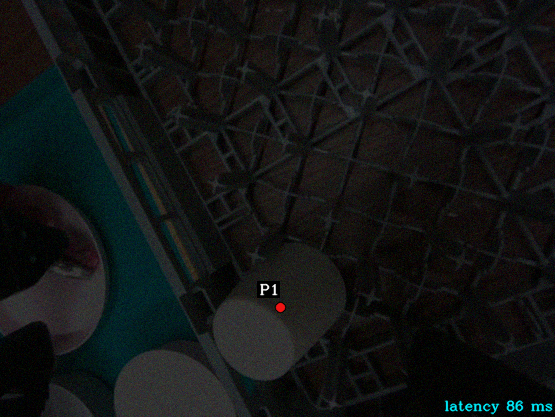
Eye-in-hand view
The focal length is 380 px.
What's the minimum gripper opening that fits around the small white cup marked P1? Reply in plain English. Approximately 6.3 centimeters.
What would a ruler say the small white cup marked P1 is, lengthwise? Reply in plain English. Somewhere around 10.4 centimeters.
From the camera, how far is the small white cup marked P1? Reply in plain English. It's about 22.6 centimeters away.
